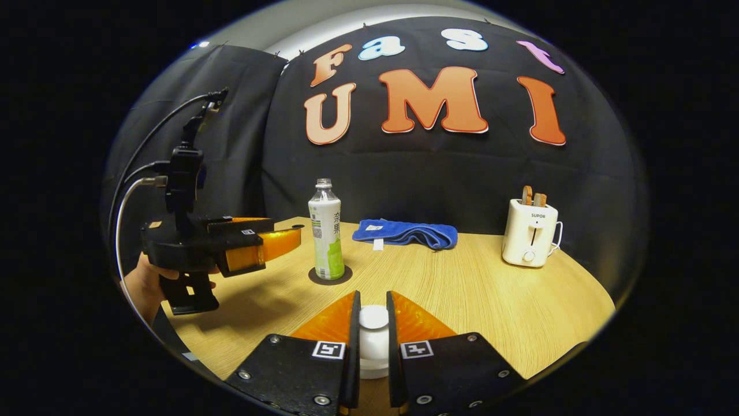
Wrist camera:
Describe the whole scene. A light wooden table holds a bottle on a dark round coaster, a folded blue cloth and a white toaster with bread in it. A hand holds a black and orange gripper on the left, while another gripper in front has a white object between its jaws. Colorful letters spelling "Fast UMI" hang on a black curtain behind.
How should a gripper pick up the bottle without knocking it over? Grip its sides gently and lift straight up
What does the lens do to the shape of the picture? It gives a curved fisheye view with black around the edges.
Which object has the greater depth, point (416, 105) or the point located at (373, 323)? Point (416, 105).
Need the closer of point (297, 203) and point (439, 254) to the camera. Point (439, 254).
